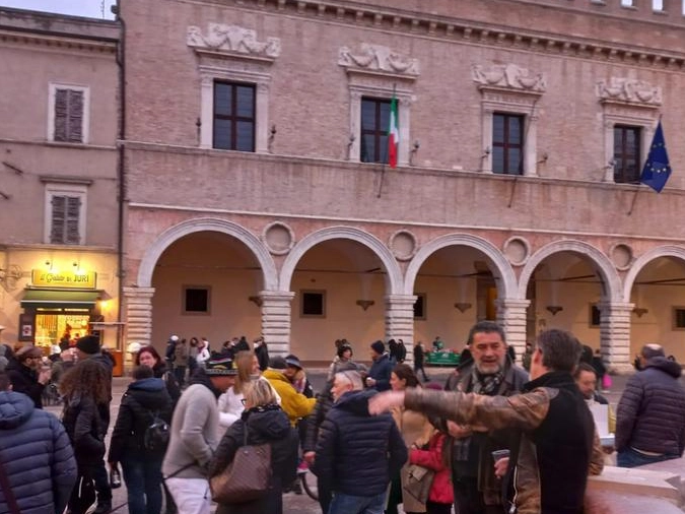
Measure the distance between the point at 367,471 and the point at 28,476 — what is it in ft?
6.76

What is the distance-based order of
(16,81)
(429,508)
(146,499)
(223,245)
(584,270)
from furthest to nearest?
(584,270) → (223,245) → (16,81) → (146,499) → (429,508)

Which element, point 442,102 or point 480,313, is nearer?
point 442,102

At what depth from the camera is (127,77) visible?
22.4 m

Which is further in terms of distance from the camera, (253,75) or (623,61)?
(623,61)

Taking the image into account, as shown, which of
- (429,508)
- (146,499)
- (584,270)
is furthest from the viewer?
(584,270)

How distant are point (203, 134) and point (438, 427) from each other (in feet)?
63.4

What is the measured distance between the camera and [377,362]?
11.0 metres

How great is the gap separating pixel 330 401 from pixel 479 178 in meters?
19.6

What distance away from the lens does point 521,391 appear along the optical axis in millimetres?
3934

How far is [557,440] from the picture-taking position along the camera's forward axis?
11.6 ft

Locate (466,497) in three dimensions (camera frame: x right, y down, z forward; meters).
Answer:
(0.65, 1.26, 4.60)

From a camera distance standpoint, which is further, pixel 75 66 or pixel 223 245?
pixel 223 245

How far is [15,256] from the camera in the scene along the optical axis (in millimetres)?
21511

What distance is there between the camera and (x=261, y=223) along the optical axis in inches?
925

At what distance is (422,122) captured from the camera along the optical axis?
25.1 m

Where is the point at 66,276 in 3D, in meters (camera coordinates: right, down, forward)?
(-6.92, 0.50, 21.89)

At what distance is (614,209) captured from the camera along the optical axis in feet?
89.7

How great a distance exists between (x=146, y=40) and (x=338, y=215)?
6.86 meters

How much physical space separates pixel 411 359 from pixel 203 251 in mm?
7106

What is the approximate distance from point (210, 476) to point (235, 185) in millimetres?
18313

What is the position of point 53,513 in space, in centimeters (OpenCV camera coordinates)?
(-152, 134, 457)

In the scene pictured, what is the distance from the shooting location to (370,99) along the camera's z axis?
24922mm
